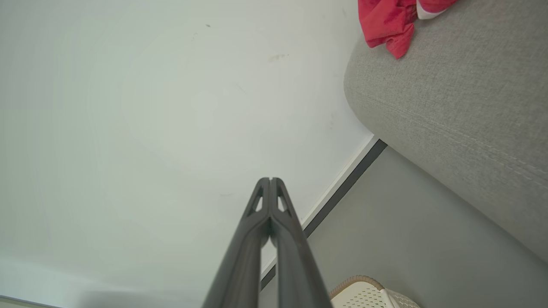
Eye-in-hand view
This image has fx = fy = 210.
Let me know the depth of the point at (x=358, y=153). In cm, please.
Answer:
66.9cm
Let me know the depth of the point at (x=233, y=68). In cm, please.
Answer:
51.5cm
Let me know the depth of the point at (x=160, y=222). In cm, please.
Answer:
68.7cm
